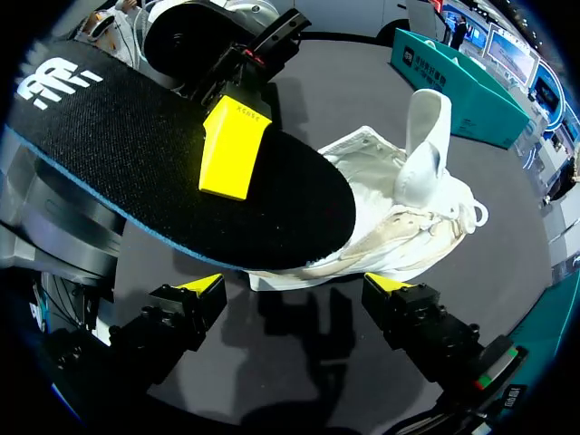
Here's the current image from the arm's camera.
Question: Is the spot at <180, 135> nearer the camera than the spot at <372, 346>, or is it the reverse?
Options: the spot at <180, 135> | the spot at <372, 346>
Answer: the spot at <180, 135>

Question: State how much farther from the camera the spot at <360, 119> is than the spot at <258, 367>.
Options: 14.9 cm | 24.4 cm | 65.6 cm | 40.0 cm
Answer: 14.9 cm

Question: Tell me the distance between the camera and the insole at pixel <137, 154>.
Options: 4.9 cm | 7.1 cm | 14.8 cm | 10.2 cm
Answer: 4.9 cm

Question: Estimate how far from the lens the spot at <294, 132> is.
Options: 17.0 cm | 10.1 cm | 28.6 cm | 48.2 cm
Answer: 28.6 cm

